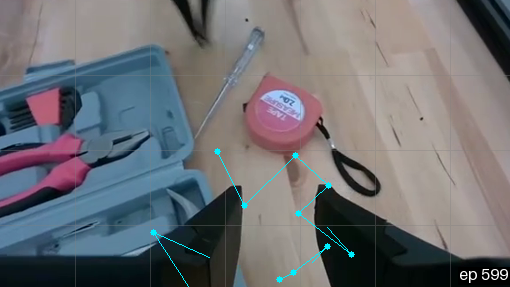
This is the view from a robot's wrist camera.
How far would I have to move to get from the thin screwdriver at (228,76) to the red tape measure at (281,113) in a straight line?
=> A straight line from the thin screwdriver at (228,76) to the red tape measure at (281,113) would be 7.4cm long.
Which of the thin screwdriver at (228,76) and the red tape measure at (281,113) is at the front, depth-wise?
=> Between the red tape measure at (281,113) and the thin screwdriver at (228,76), the nearer to the camera turns out to be the red tape measure.
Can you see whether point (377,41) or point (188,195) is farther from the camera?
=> Between point (188,195) and point (377,41), the one that lies farther from the camera is point (377,41).
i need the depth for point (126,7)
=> From the viewpoint of this photo, point (126,7) is 32.1cm away.
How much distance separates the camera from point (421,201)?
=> Point (421,201) is at a depth of 23.0cm.
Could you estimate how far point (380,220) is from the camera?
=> The estimated depth of point (380,220) from the camera is 7.6cm.
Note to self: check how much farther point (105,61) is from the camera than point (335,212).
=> Subtracting the depth of point (335,212) from that of point (105,61) gives 17.8cm.
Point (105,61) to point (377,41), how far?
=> Going straight from point (105,61) to point (377,41) covers 26.8cm.
